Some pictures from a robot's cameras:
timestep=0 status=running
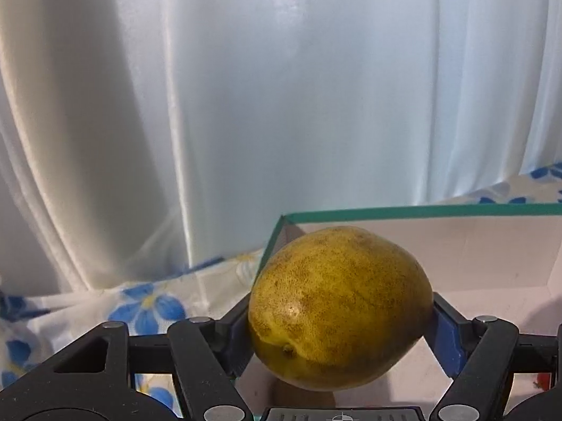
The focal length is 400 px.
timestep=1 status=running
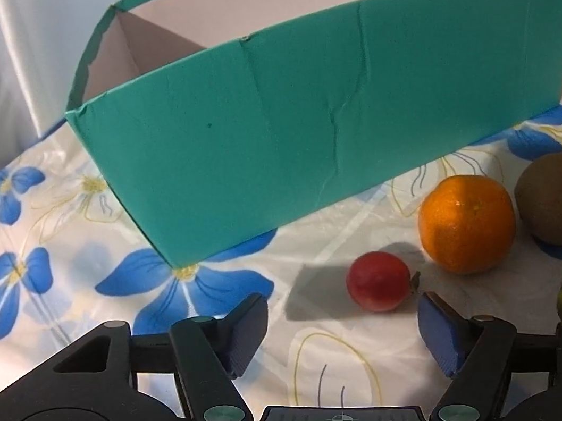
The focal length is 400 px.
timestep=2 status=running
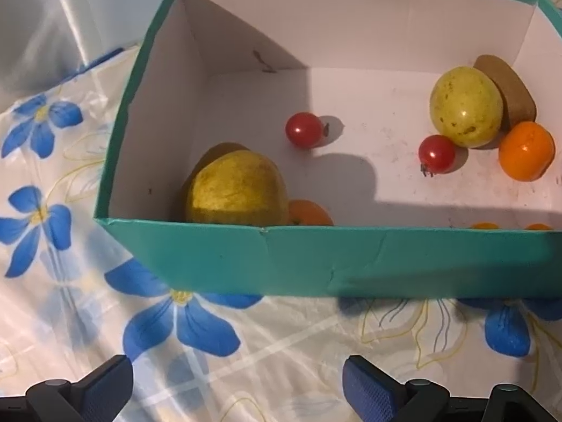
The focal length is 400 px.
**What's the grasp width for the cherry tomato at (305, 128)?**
I'd put it at 27 mm.

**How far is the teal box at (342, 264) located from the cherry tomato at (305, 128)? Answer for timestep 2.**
It's about 130 mm.

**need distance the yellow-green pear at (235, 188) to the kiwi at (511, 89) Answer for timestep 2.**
Just about 233 mm.

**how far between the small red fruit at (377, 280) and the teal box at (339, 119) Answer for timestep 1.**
About 75 mm, straight-line.

